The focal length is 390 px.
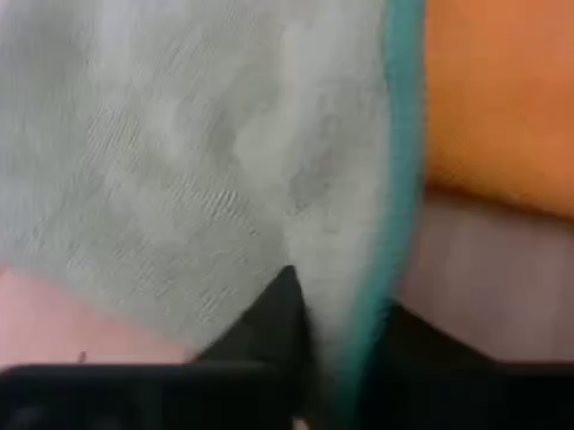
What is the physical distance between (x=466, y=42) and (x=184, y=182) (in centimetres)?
9.6

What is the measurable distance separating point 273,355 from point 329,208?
0.06m

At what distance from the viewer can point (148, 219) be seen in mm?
131

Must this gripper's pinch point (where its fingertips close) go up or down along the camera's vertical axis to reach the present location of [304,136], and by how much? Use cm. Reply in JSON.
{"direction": "up", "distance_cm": 4.3}

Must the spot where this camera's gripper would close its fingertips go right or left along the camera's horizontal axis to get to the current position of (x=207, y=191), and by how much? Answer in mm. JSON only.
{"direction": "left", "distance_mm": 34}

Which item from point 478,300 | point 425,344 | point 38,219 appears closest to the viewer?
point 425,344

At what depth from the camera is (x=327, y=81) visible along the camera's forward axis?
0.388 ft

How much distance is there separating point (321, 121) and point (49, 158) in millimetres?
110

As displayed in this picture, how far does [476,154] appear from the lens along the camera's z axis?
10.2 centimetres

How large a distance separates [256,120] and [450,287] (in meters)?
0.08

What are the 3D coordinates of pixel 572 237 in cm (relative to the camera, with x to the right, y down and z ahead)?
(6.8, 0.5, 9.2)

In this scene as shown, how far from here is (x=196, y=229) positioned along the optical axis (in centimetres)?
12.4

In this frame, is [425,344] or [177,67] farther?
[177,67]

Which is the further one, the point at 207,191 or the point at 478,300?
the point at 207,191

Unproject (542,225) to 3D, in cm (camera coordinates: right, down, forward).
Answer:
(6.2, 0.3, 9.5)

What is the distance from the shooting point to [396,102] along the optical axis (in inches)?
4.39

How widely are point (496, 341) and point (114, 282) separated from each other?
0.12 metres

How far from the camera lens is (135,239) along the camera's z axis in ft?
0.43

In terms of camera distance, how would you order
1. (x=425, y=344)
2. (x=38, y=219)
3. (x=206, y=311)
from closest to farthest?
(x=425, y=344) → (x=206, y=311) → (x=38, y=219)

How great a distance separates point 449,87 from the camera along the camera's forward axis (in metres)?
0.11

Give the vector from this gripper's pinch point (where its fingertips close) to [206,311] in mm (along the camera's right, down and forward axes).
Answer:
(-33, 9, 7)

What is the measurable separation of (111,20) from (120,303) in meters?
0.12

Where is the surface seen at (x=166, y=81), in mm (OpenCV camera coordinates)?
(-46, -50, 146)

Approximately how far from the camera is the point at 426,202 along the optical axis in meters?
0.10

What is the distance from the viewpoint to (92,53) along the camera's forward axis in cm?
15.9

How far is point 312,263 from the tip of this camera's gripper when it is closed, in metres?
0.01
